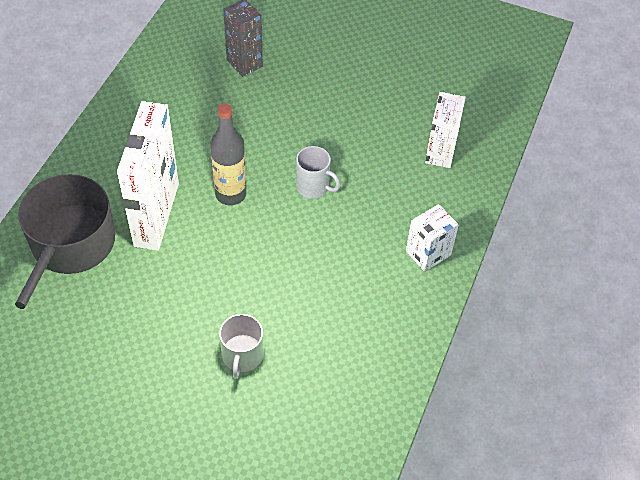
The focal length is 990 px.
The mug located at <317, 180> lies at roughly 8 feet from the camera.
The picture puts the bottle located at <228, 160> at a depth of 7 feet.
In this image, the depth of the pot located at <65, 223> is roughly 8 feet.
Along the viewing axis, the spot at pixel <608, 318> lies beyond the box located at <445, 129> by 2 feet.
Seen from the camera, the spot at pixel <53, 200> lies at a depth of 8 feet.
